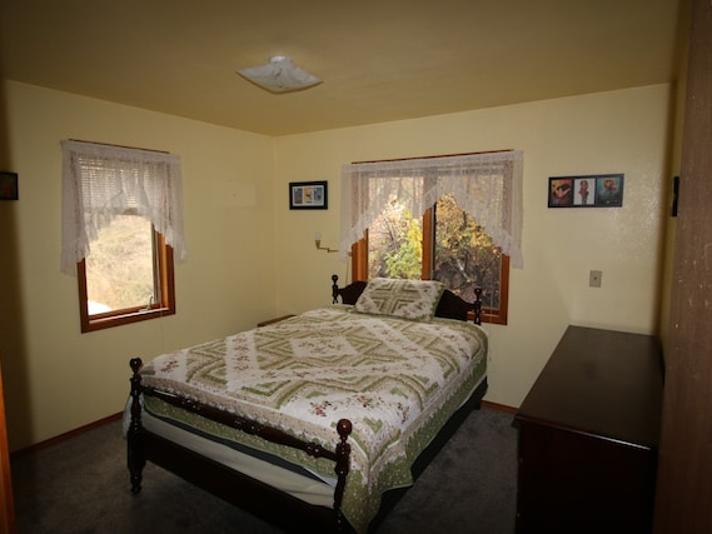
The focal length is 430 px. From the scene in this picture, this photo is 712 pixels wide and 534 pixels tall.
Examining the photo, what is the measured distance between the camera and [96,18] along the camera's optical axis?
1760 mm

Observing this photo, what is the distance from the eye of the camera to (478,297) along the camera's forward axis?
3.46 m

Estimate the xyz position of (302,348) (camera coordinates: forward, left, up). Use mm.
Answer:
(2691, 341, -514)

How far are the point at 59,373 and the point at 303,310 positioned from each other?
2196 millimetres

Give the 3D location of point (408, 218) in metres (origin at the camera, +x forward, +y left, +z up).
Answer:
(3.83, -0.47, 0.44)

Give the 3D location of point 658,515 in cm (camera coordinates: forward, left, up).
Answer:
(79, -55, -45)

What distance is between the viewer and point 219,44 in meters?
2.05

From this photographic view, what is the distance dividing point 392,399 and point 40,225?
2528 mm

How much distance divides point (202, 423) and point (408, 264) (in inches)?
91.0

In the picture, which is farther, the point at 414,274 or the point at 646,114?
the point at 414,274

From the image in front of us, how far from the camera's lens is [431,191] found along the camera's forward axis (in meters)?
3.59

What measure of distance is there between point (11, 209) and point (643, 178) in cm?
405

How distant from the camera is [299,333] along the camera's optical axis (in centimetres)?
304

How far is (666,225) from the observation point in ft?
9.18

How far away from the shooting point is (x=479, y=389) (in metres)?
3.25

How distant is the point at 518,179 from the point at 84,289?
3277 millimetres

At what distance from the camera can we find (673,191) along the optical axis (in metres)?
2.37

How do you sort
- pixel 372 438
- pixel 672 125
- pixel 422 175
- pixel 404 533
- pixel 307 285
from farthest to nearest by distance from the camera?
pixel 307 285 > pixel 422 175 > pixel 672 125 > pixel 404 533 > pixel 372 438

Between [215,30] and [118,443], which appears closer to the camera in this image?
[215,30]

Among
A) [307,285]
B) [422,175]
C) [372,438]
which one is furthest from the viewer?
[307,285]

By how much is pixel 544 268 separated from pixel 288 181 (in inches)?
103

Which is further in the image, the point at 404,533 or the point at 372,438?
the point at 404,533

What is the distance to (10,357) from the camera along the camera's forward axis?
8.71 ft
